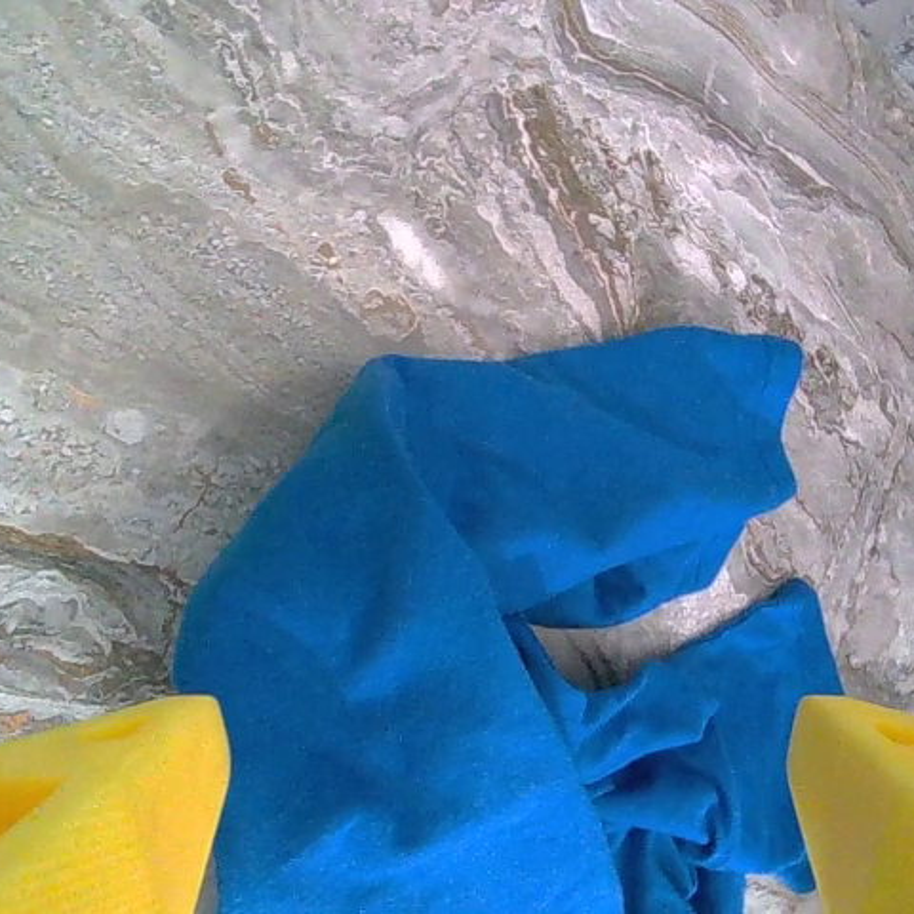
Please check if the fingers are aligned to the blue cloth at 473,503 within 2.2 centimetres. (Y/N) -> N
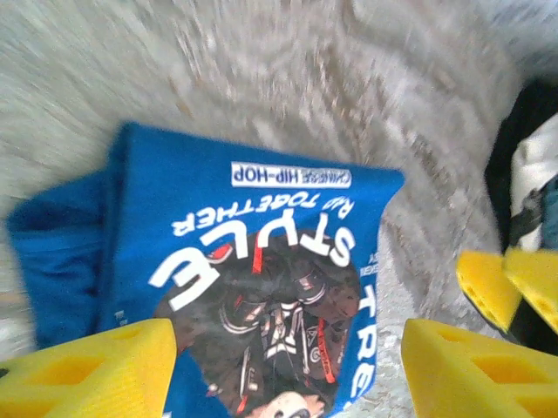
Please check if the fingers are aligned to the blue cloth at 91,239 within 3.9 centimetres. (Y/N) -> N
